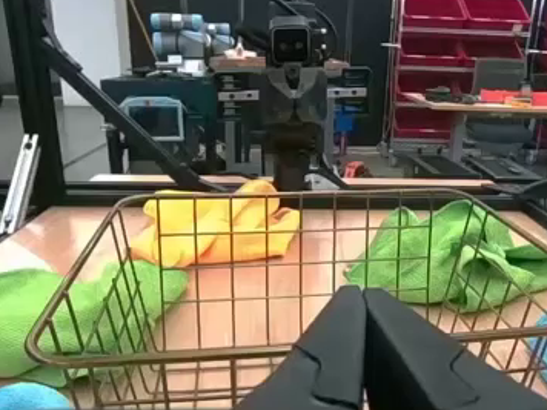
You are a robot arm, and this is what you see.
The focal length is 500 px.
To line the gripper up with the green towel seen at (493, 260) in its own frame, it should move 16cm right and 15cm down.
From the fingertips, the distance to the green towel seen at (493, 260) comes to 41cm.
